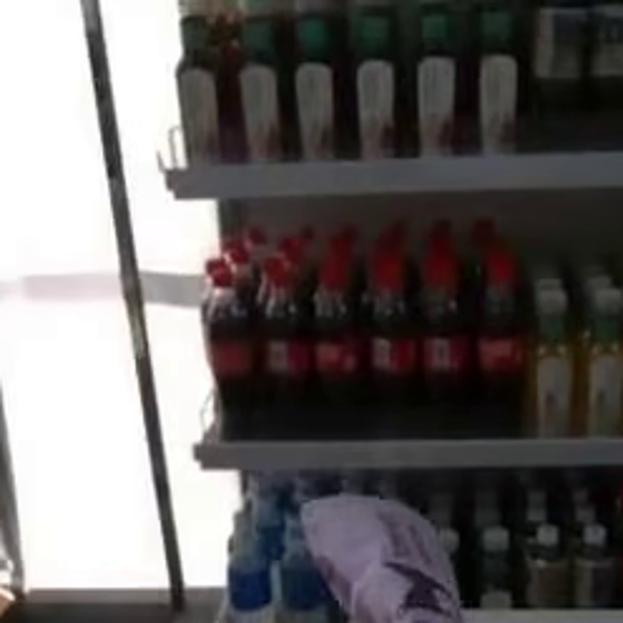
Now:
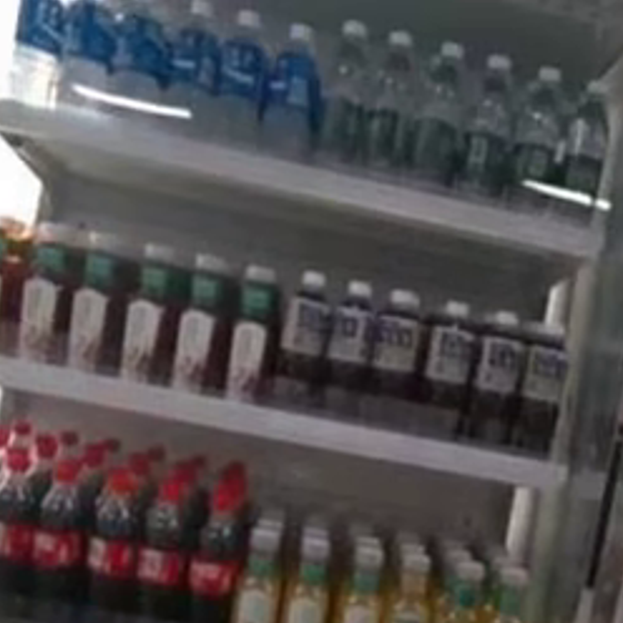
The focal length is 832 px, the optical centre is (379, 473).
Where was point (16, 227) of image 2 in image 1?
[214, 10]
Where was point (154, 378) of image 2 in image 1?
[401, 149]
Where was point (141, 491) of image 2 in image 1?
[406, 276]
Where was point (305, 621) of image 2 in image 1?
[607, 380]
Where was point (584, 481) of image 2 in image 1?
out of view
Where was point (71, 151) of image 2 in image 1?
out of view
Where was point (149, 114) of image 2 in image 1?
out of view
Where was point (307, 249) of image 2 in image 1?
out of view
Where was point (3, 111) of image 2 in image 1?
out of view
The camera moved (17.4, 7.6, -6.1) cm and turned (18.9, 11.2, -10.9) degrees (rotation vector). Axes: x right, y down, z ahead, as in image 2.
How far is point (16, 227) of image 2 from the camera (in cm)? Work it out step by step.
In image 1: (214, 10)
Lens distortion: small
Without the rotation = (214, 10) rotated by (-18.9, -11.2, 10.9) degrees = (128, 275)
Shift in x = 128 - 16 = 112 px
Pixels from centre = 128 - 379 = -251 px
Depth = (focal length * move right - pixels from centre * move ahead) / shift = (832 * 17.4 - (-251) * (-6.1)) / 112 = (14476.8 - 1531.1) / 112 = 12945.7 / 112 = 115.6 cm
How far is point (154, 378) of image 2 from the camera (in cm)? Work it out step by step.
In image 1: (401, 149)
Lens distortion: small
Without the rotation = (401, 149) rotated by (-18.9, -11.2, 10.9) degrees = (273, 431)
Shift in x = 273 - 154 = 119 px
Pixels from centre = 273 - 379 = -106 px
Depth = (focal length * move right - pixels from centre * move ahead) / shift = (832 * 17.4 - (-106) * (-6.1)) / 119 = (14476.8 - 646.6) / 119 = 13830.2 / 119 = 116.2 cm
